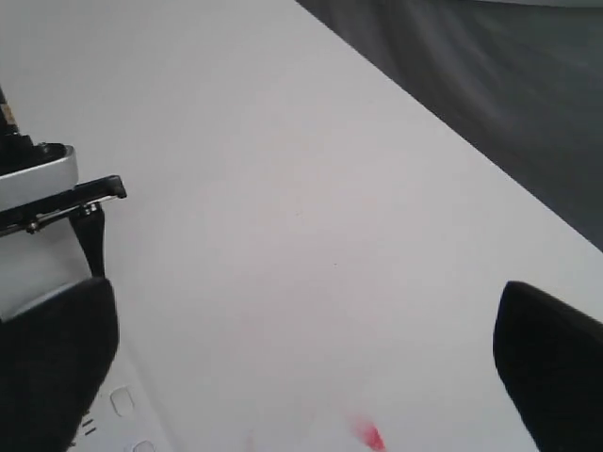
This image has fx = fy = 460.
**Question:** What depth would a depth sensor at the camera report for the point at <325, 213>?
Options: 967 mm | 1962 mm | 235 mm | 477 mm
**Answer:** 477 mm

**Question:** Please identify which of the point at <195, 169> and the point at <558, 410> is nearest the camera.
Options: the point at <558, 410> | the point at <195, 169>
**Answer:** the point at <558, 410>

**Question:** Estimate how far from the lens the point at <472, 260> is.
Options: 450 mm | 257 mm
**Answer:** 450 mm

